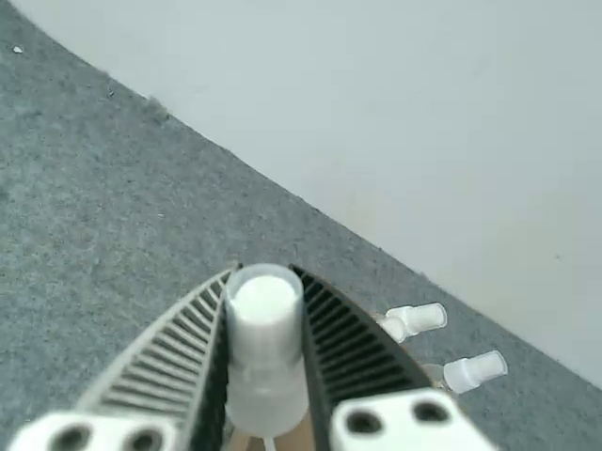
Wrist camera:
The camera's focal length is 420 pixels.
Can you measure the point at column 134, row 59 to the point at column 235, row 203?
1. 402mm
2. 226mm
2.

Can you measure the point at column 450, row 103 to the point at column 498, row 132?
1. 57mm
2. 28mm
1.

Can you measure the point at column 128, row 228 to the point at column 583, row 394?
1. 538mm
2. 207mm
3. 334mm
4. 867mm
1.

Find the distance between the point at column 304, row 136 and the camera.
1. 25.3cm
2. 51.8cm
2.

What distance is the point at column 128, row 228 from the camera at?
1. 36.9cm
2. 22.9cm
1.

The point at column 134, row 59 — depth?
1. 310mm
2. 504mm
2.

